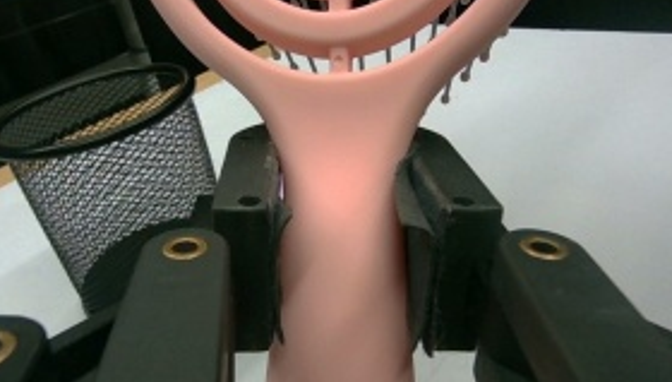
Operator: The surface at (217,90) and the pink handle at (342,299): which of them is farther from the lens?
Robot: The surface at (217,90).
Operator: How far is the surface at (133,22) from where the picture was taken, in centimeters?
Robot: 166.3 centimeters.
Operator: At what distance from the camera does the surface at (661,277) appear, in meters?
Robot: 0.227 meters.
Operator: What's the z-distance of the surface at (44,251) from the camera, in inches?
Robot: 11.9 inches.
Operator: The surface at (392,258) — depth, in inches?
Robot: 3.1 inches.
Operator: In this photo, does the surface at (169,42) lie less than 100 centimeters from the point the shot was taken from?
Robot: Nope.
